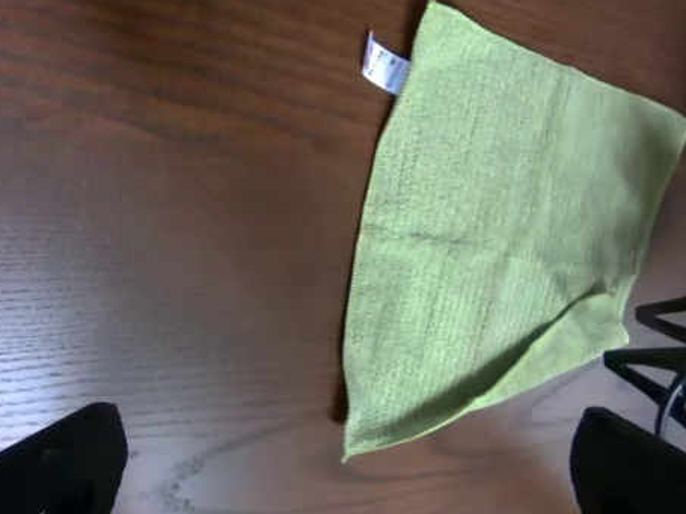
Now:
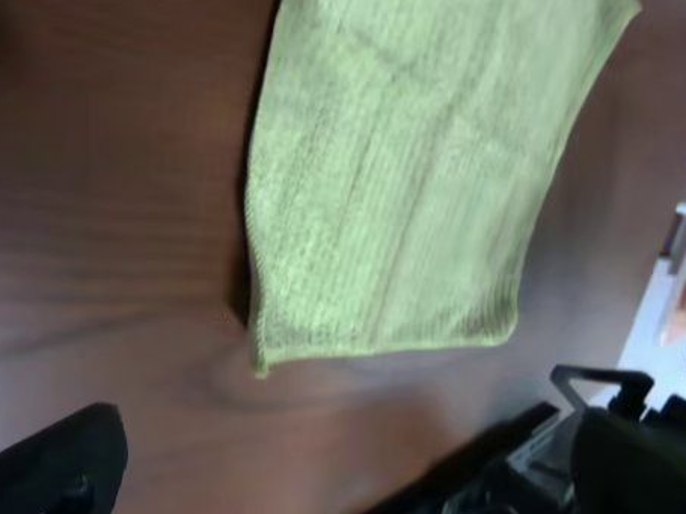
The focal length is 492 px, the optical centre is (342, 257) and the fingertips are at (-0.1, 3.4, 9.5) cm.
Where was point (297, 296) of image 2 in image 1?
[393, 403]
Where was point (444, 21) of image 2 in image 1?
[488, 200]
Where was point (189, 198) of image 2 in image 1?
[310, 355]
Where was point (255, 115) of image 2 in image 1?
[348, 301]
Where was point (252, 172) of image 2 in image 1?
[347, 335]
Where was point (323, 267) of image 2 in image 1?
[411, 382]
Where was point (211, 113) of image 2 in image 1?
[322, 303]
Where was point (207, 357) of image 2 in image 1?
[330, 449]
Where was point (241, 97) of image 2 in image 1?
[339, 292]
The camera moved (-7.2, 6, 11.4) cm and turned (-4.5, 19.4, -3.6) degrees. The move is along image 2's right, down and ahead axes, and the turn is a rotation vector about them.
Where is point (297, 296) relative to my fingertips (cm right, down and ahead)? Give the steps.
Match in image 1: (393, 403)
Lens distortion: small
Without the rotation = (393, 403) rotated by (4.5, -19.4, 3.6) degrees = (216, 362)
Shift in x = 216 - 297 = -81 px
Pixels from centre = 216 - 342 = -126 px
Depth = (focal length × move right - pixels from centre × move ahead) / shift = (492 × (-7.2) - (-126) × 11.4) / (-81) = (-3542.4 - (-1436.4)) / (-81) = -2106 / (-81) = 26.0 cm
Right of the camera = (x - centre x) × depth / focal length = (297 - 342) × 26.0 / 492 = -2.4 cm
Down from the camera = (y - centre y) × depth / focal length = (296 - 257) × 26.0 / 492 = 2.1 cm
From the fingertips = (right, down, depth) - fingertips = (-2.4, 2.1, 26.0) - (-0.1, 3.4, 9.5) = (-2.3, -1.3, 16.5) cm
Would closing now pinch that exact spot? no
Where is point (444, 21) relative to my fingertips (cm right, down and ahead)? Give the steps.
Match in image 1: (488, 200)
Lens distortion: small
Without the rotation = (488, 200) rotated by (4.5, -19.4, 3.6) degrees = (322, 167)
Shift in y = 167 - 21 = 146 px
Pixels from centre = 167 - 257 = -90 px
Depth = (focal length × move down - pixels from centre × move ahead) / shift = (492 × 6 - (-90) × 11.4) / 146 = (2952 - (-1026)) / 146 = 3978 / 146 = 27.2 cm
Right of the camera = (x - centre x) × depth / focal length = (444 - 342) × 27.2 / 492 = 5.6 cm
Down from the camera = (y - centre y) × depth / focal length = (21 - 257) × 27.2 / 492 = -13.0 cm
From the fingertips = (right, down, depth) - fingertips = (5.6, -13.0, 27.2) - (-0.1, 3.4, 9.5) = (5.7, -16.4, 17.7) cm
Would closing now pinch that exact spot? no
